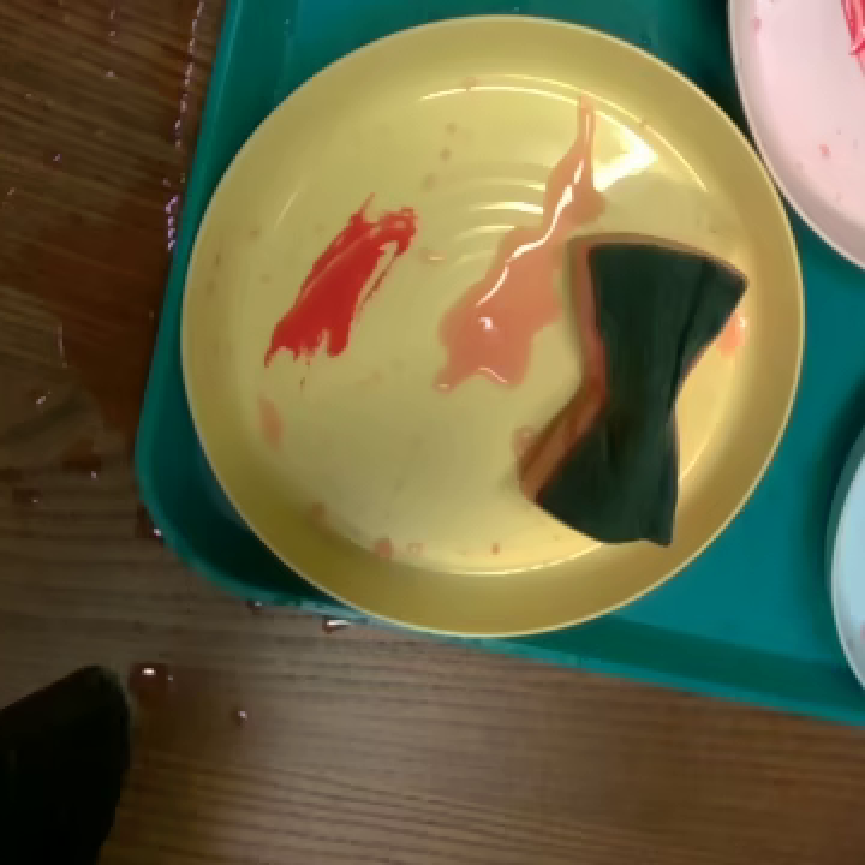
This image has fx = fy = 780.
If I'm looking through this camera, how far away is the sponge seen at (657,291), in m? A rough figure will do. 0.23
The sponge relative to the end effector axis, up/down, as seen from the wrist camera, in m? A rough figure will do. Positive means up. 0.01
how far till the fingertips are even with the teal tray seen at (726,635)
(in m) A rough figure will do. 0.16
Q: lateral offset of the teal tray from the end effector's fingertips. (in m) A rough figure will do. Use signs: + is right. 0.09
Tell me the sideways offset of the sponge relative to the end effector. (in m) A rough figure will do. Use signs: + is right. 0.04
